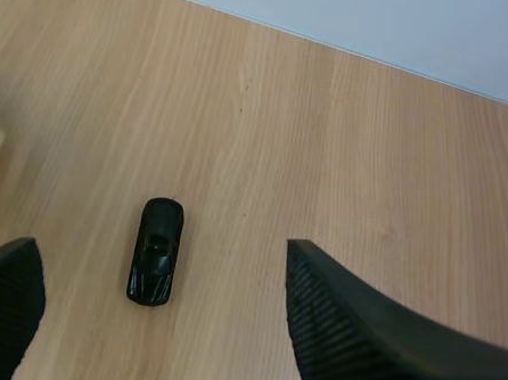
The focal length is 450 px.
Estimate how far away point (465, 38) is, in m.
0.37
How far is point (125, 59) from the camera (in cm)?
36.3
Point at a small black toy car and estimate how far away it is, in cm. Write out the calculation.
Location: (162, 219)
Endpoints: (145, 305), (167, 198)
Apparent span = √((167 − 145)² + (305 − 198)²) = 109 px
True span ≈ 6.9 cm
Depth = focal length × true span ÷ apparent span = 450 × 6.9 ÷ 109 = 28.5 cm
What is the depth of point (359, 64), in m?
0.41
